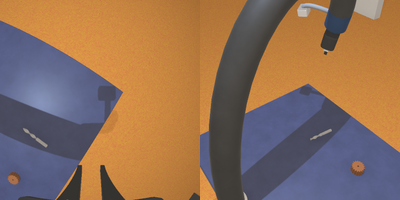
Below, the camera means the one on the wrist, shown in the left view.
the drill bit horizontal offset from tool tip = left 176 millimeters
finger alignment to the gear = left 280 millimeters / down 235 millimeters
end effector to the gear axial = 171 millimeters
